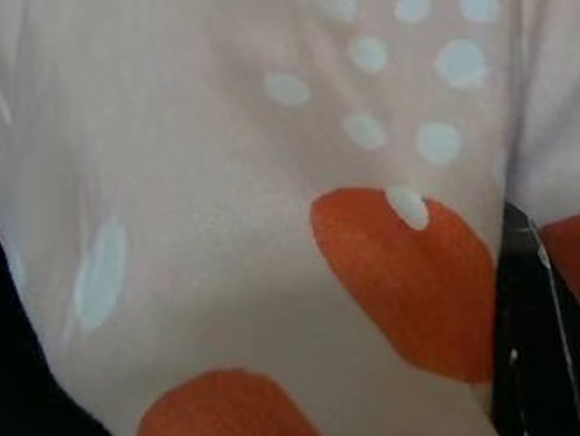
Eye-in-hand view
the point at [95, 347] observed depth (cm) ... 8.2
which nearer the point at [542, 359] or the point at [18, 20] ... point at [542, 359]
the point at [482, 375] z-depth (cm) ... 7.3
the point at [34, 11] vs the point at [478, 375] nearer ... point at [478, 375]
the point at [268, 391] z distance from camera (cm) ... 7.0
